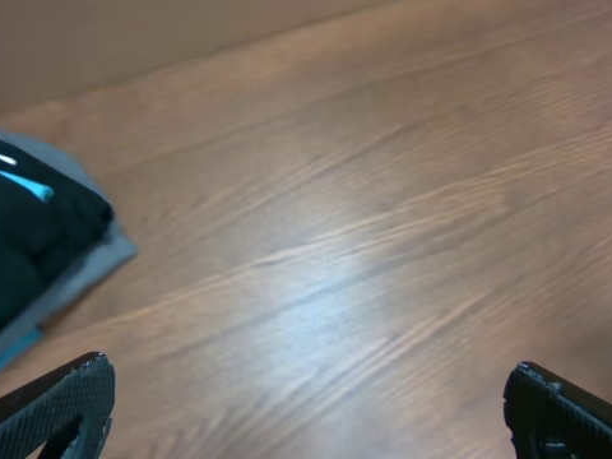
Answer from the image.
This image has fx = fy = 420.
Compute the depth of point 18,318 in camera coordinates. (in metres) A rough figure will do. Reply in plain English. -> Point 18,318 sits about 0.47 m away.
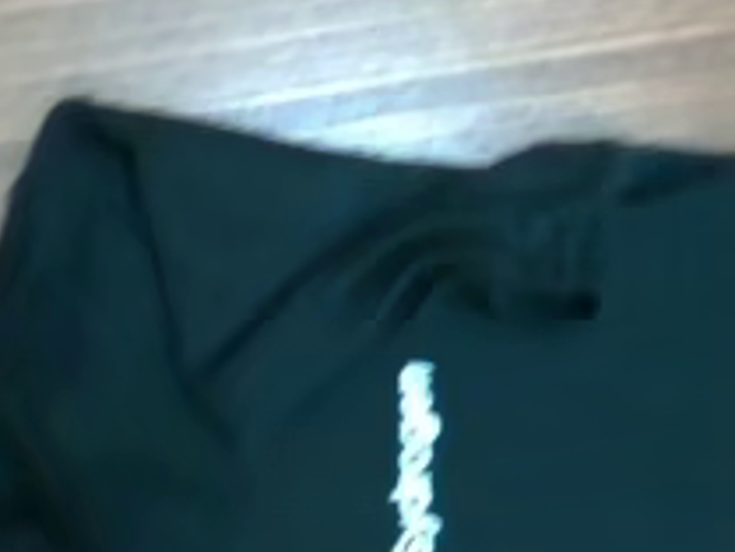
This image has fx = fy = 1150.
Compute the depth of point 374,223 in camera coordinates. (in metres) A rough figure will do. Reply in plain English. -> Point 374,223 sits about 0.37 m away.
